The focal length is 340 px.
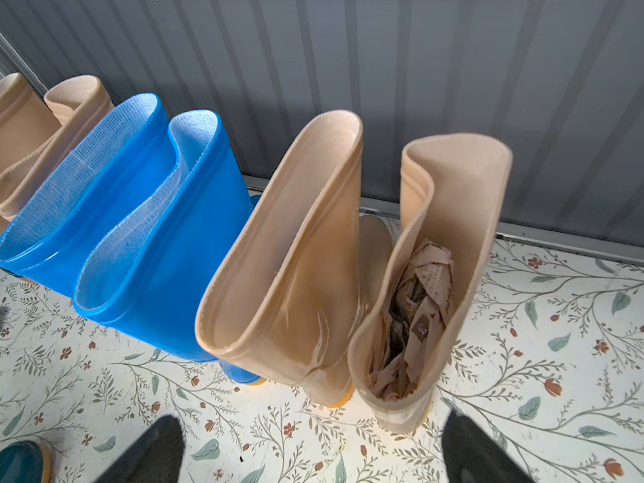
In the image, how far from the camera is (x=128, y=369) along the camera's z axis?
1.473 ft

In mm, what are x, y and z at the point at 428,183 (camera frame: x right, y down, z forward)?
(61, -31, 196)

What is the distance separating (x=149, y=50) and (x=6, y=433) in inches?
20.41

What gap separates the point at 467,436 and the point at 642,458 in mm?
391

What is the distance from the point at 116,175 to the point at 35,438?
0.38m

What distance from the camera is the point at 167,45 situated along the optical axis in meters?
0.47

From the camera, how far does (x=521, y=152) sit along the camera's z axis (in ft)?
1.35

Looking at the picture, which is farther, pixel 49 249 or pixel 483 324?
pixel 483 324

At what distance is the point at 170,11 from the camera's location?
1.415 feet

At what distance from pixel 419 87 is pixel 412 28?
0.06 meters

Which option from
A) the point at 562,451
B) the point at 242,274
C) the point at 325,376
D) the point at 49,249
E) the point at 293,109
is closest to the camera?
the point at 242,274

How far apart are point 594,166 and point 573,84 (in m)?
0.11

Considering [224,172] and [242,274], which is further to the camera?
[224,172]

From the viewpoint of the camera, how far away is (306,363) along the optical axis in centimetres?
24.7

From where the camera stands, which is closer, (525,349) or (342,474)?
(342,474)

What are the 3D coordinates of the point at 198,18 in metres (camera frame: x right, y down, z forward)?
(-0.155, -0.261, 0.424)

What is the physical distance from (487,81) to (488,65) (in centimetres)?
1.6

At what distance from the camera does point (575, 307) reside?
0.41m

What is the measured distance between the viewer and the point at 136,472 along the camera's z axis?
7.2 centimetres

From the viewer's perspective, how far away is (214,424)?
0.40m

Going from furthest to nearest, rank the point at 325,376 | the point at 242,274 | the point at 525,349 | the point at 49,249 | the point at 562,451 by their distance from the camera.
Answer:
1. the point at 525,349
2. the point at 562,451
3. the point at 325,376
4. the point at 49,249
5. the point at 242,274

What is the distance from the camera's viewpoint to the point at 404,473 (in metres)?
0.35

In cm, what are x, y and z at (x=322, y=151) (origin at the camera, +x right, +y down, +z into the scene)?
(0.0, -5.7, 23.2)
